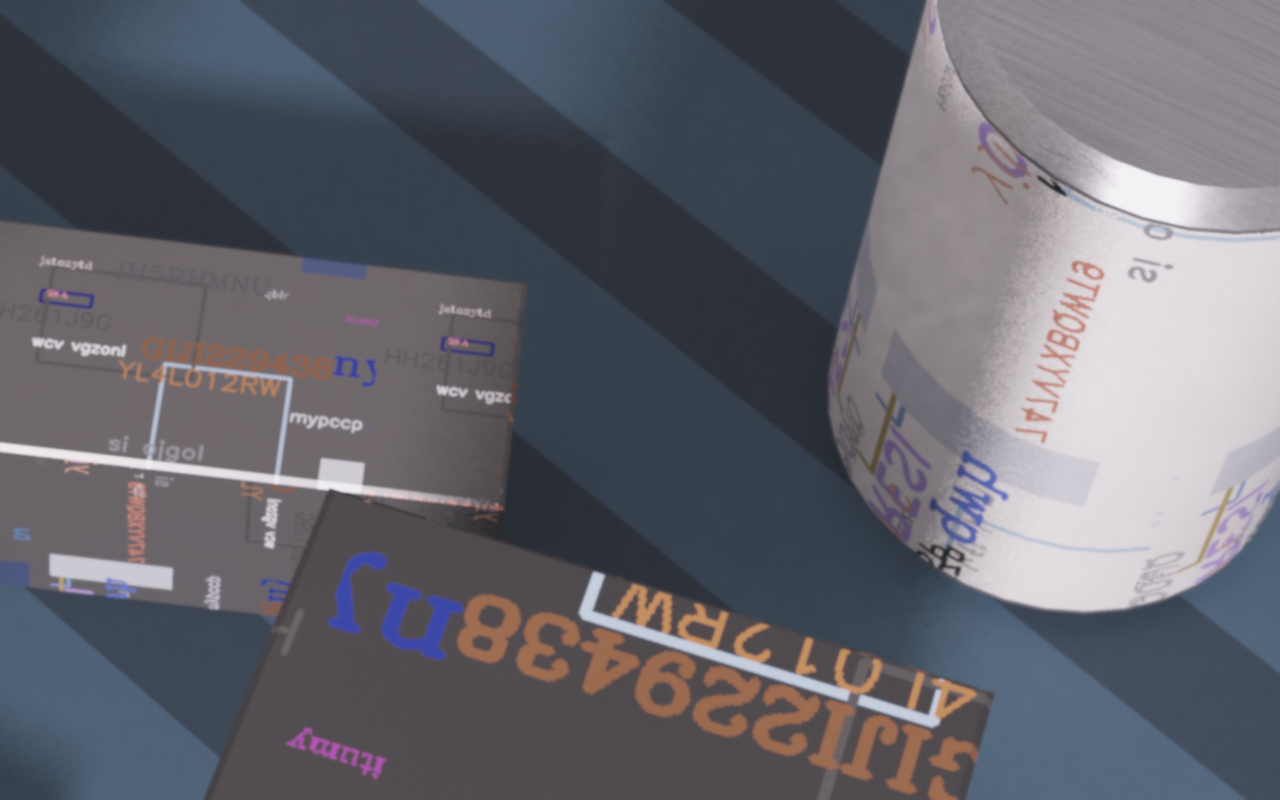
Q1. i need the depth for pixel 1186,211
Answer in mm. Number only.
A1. 544

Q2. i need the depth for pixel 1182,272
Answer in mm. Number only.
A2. 553

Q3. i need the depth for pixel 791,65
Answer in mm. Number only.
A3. 688

